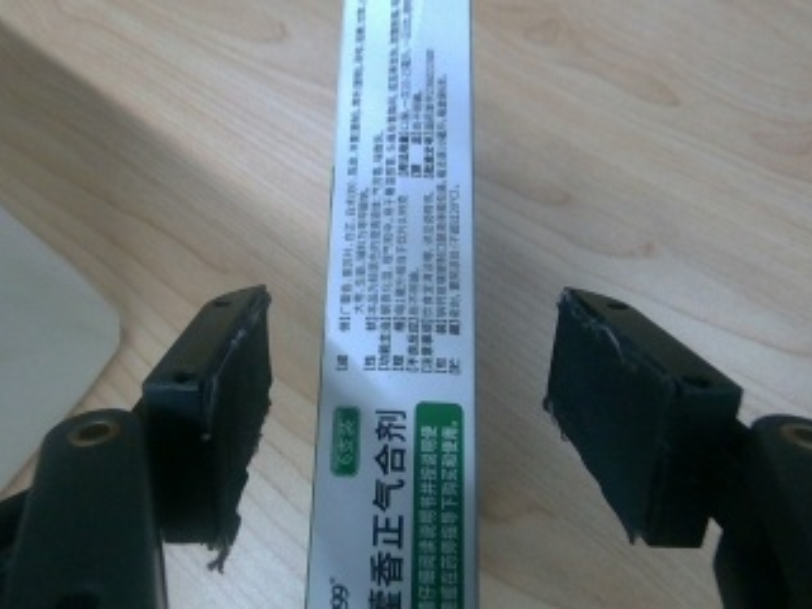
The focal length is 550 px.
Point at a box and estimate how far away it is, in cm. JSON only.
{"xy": [404, 255], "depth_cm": 8.3}
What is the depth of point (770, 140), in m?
0.20
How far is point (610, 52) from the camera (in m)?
0.21
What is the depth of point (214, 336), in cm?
8.3
